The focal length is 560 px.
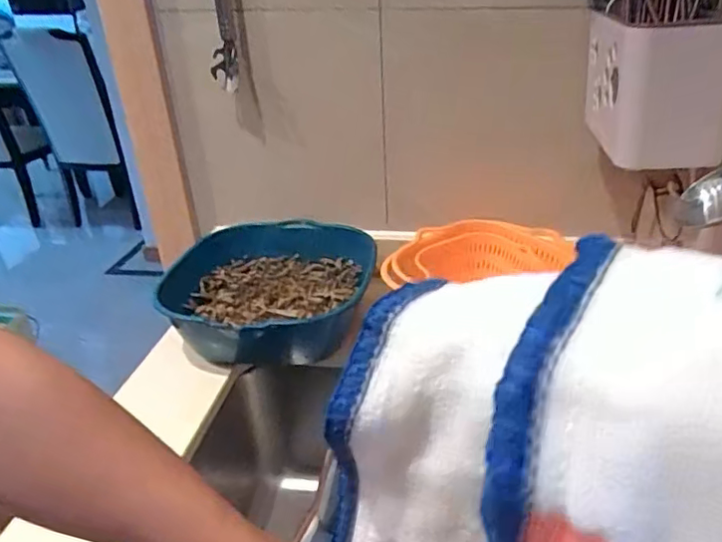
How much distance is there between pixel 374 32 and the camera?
2.289ft

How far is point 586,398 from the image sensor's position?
7.6 cm

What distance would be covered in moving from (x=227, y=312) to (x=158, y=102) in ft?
0.94

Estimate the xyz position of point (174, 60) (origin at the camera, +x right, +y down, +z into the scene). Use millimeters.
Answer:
(-226, -257, 696)

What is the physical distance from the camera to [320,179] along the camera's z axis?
0.77m

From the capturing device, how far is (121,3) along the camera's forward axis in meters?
0.67

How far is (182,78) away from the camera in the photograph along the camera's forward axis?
700mm

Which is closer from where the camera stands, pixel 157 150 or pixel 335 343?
pixel 335 343

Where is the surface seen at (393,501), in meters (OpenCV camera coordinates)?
(0.007, 0.049, 0.119)

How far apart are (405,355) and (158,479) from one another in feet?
0.89

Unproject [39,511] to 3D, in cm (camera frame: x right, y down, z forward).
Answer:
(-17.0, 12.8, 31.5)

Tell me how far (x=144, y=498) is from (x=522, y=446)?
0.30 m

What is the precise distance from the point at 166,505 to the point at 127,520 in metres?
0.02

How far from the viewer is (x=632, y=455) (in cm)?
7.3

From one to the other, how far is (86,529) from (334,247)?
19.10 inches

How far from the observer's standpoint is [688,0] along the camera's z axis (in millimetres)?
497

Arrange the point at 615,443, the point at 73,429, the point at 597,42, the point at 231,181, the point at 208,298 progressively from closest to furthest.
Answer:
the point at 615,443 < the point at 73,429 < the point at 597,42 < the point at 208,298 < the point at 231,181

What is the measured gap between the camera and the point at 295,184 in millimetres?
772

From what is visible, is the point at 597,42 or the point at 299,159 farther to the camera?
the point at 299,159

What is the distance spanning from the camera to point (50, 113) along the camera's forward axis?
2539 millimetres

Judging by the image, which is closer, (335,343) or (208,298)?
(335,343)

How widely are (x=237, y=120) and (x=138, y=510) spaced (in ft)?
1.70

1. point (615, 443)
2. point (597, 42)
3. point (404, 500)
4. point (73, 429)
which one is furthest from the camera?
point (597, 42)
